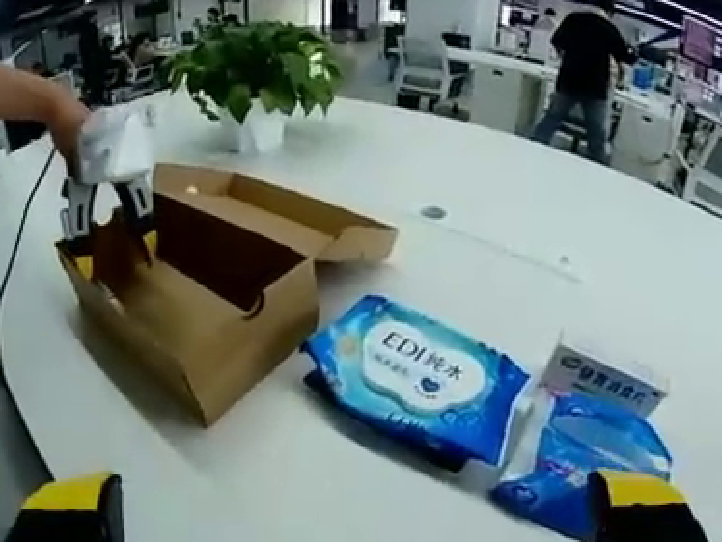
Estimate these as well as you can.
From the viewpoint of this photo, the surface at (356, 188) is 27.3 in away.
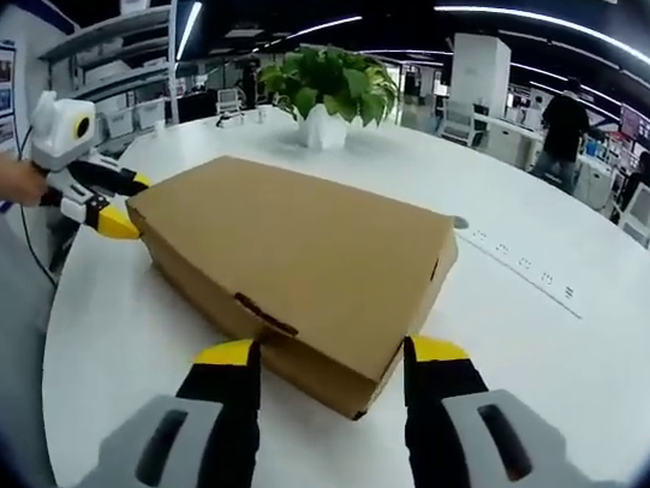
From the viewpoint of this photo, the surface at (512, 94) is 154.0 in away.
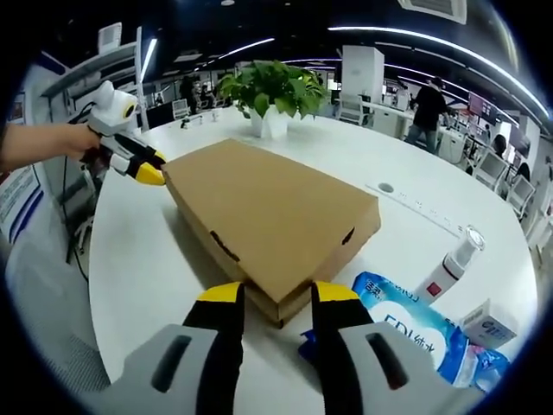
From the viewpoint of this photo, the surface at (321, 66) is 184.6 in away.
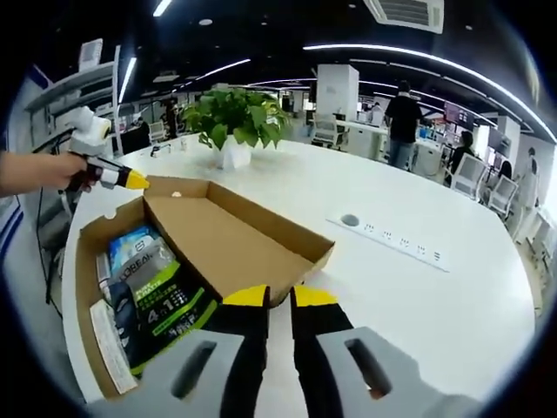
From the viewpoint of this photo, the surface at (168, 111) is 181.6 in away.
